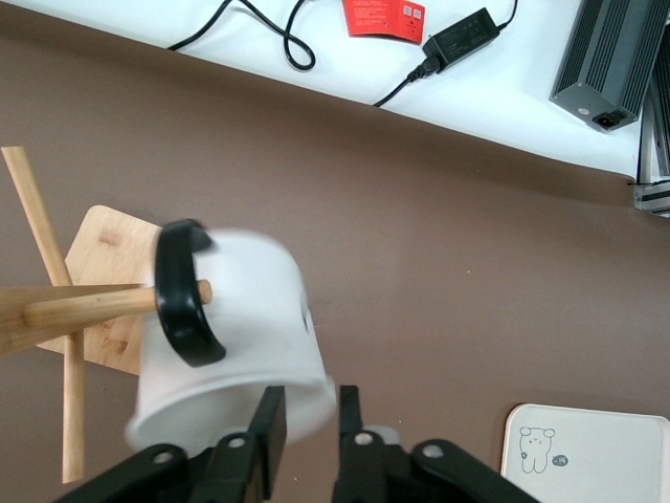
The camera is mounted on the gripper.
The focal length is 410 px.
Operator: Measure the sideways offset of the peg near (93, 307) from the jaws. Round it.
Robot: 0.08 m to the left
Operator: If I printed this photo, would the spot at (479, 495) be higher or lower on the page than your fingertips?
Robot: lower
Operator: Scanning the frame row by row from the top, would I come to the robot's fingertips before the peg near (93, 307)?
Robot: no
